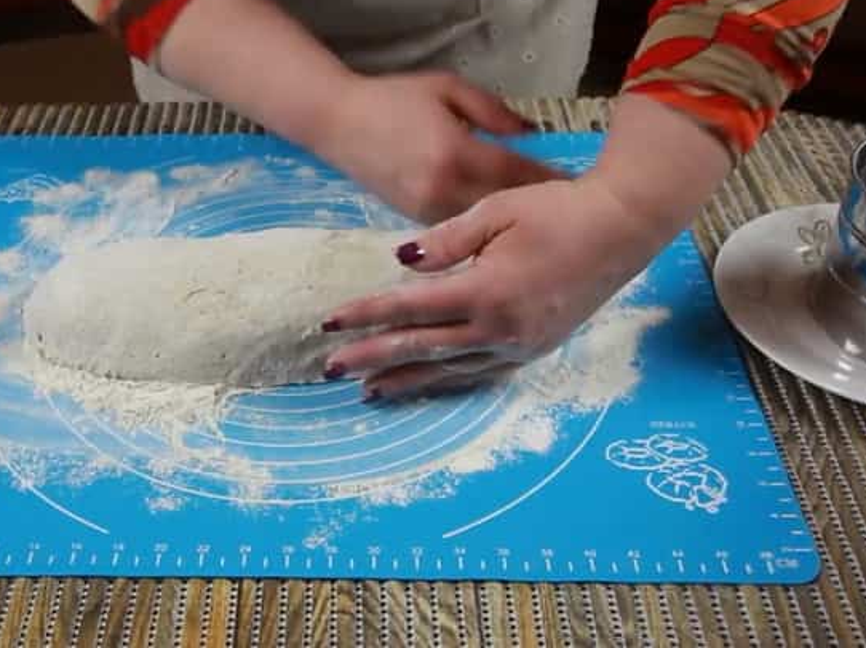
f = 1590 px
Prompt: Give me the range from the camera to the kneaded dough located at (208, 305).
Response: 90.2 cm

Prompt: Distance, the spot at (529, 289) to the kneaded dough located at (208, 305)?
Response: 19.4 cm

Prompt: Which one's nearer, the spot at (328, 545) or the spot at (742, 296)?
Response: the spot at (328, 545)

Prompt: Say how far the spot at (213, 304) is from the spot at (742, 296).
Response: 30.5 cm

